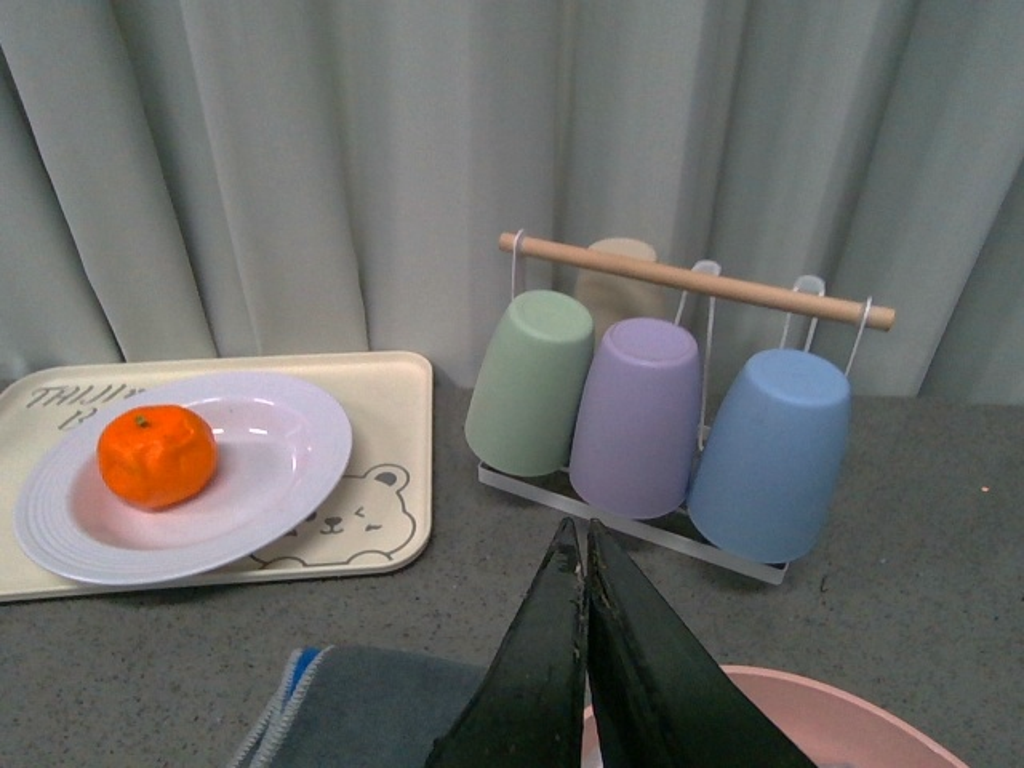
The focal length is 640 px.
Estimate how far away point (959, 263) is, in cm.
54.2
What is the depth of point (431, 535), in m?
0.46
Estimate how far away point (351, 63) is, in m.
0.48
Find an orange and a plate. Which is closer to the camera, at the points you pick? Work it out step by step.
Orange: at (157, 448), depth ≈ 43.7 cm
Plate: at (282, 432), depth ≈ 53.3 cm
Compare the depths: 43.7 < 53.3
Closer: orange
